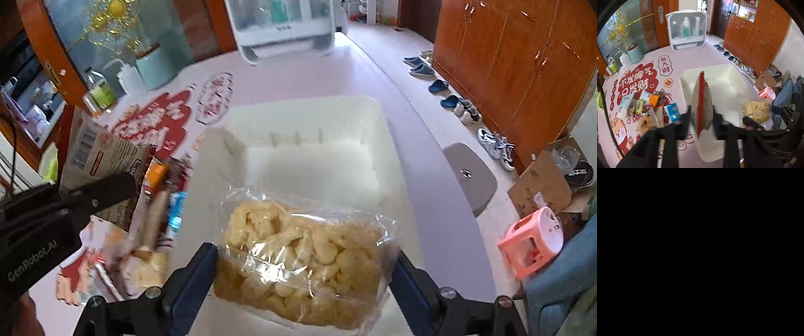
What depth would a depth sensor at the camera report for the white bin at pixel column 726, row 80?
=> 38.8 cm
what is distance of the teal canister at pixel column 635, row 54 to the camera
=> 39.8 cm
camera to point column 740, row 60 distance pls
=> 164.4 cm
What margin of depth does the pink stool at pixel column 767, row 93 have over point column 652, row 78?
=> 51.4 cm
